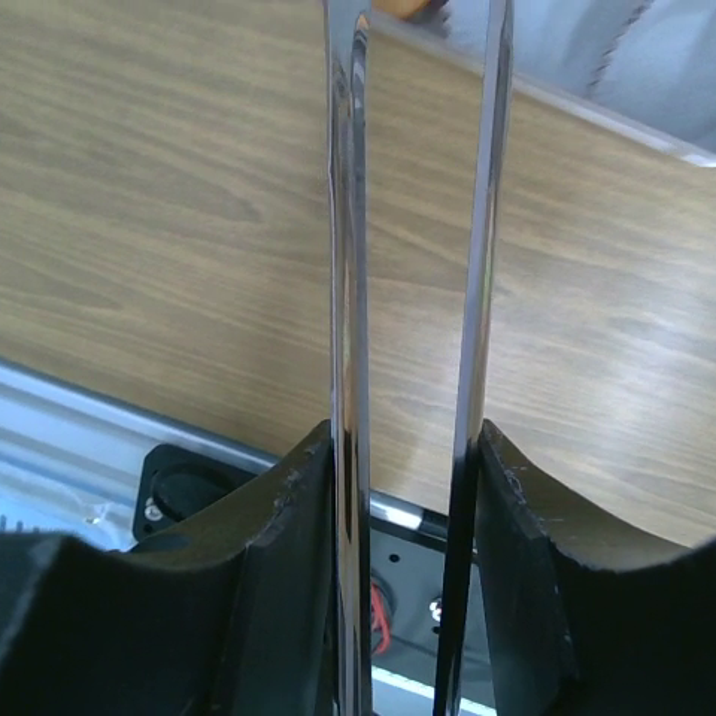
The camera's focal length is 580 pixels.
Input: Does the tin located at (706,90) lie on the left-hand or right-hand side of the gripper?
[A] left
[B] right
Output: [B]
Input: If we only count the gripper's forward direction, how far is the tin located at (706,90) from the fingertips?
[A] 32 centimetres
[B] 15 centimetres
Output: [B]
